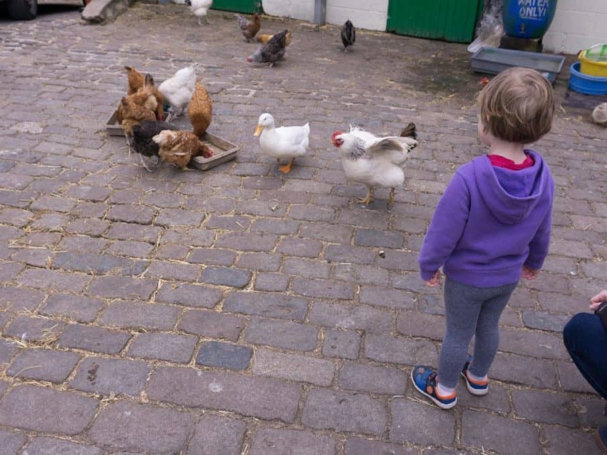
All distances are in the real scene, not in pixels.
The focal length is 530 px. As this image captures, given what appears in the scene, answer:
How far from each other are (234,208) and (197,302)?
1209 millimetres

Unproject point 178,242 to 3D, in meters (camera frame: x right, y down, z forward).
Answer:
(-0.92, 0.11, 3.90)

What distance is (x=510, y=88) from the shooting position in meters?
1.99

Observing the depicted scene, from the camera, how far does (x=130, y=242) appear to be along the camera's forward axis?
3876 mm

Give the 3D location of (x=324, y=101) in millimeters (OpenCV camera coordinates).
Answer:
(258, -1580, 6654)

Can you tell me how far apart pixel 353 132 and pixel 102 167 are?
2.34 m

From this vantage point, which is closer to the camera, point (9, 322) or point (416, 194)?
point (9, 322)

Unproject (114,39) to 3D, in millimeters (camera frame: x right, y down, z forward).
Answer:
(-3144, -3131, 8818)

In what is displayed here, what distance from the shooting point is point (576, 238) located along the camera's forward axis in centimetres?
411

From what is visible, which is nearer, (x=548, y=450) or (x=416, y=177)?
(x=548, y=450)

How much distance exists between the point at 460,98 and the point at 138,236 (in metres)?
4.87

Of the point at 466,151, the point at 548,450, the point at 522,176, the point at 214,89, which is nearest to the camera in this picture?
the point at 522,176

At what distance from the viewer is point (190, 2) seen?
1007cm

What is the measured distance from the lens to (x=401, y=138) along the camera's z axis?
398 cm

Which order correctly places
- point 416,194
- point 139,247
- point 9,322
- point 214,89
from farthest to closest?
point 214,89 → point 416,194 → point 139,247 → point 9,322

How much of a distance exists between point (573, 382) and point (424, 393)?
0.85 meters

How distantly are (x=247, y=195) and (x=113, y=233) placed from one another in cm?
115

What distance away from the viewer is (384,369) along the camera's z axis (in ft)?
9.45

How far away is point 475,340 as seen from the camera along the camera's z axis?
2.62 m

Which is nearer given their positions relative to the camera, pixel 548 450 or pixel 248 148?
pixel 548 450

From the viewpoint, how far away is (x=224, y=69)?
302 inches

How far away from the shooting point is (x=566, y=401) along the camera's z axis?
2.74 metres

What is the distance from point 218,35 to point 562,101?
572 centimetres
